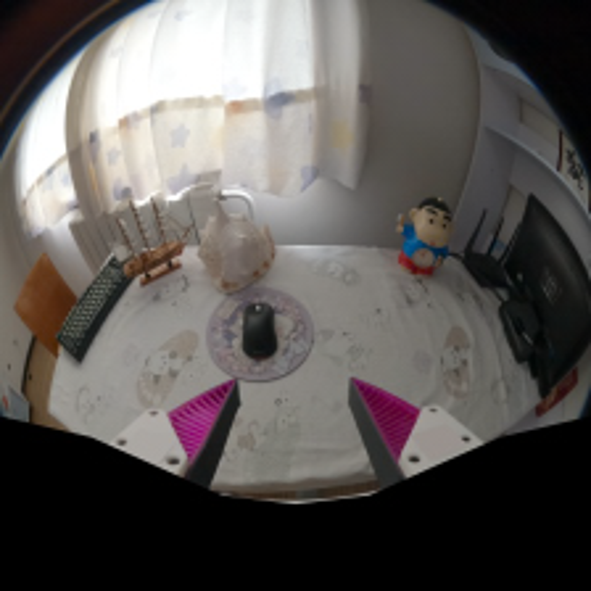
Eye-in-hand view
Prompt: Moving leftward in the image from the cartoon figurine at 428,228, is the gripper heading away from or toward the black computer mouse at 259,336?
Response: toward

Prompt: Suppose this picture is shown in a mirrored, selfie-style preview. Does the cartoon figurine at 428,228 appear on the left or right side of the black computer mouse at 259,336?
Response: left

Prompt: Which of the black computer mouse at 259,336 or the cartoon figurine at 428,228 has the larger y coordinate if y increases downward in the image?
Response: the black computer mouse

